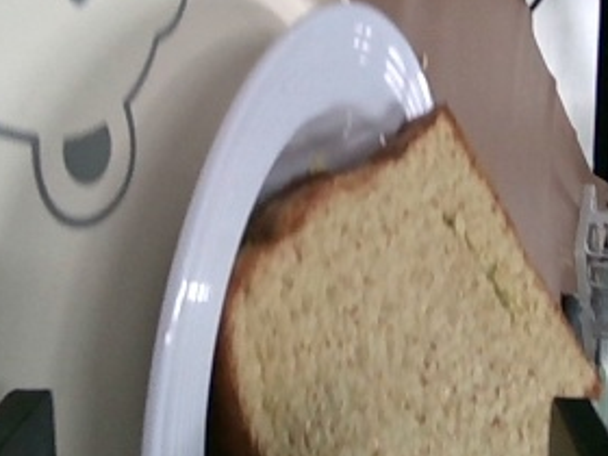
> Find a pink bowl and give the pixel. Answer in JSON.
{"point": null}
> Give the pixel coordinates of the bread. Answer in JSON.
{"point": [396, 400]}
